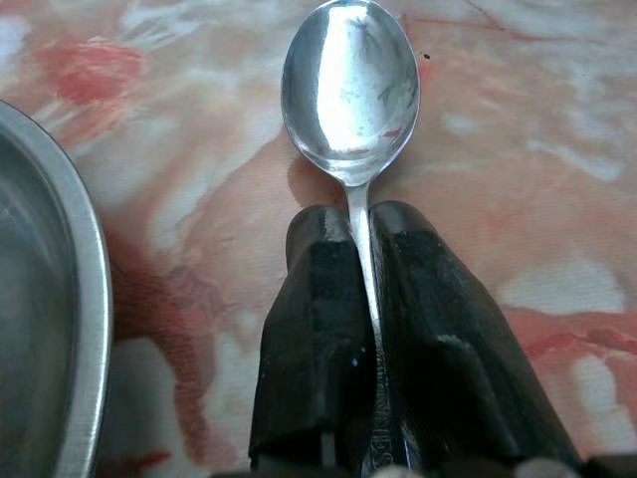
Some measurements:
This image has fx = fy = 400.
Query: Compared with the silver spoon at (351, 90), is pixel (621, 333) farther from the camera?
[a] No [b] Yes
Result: a
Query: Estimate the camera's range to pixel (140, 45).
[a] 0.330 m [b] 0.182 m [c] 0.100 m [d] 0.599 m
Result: b
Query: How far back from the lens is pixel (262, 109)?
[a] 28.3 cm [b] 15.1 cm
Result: b
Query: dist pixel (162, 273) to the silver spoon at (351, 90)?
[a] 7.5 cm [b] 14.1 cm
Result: a
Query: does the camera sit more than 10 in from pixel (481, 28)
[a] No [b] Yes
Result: a
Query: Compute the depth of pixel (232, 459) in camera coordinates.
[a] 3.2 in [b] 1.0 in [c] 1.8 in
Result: a
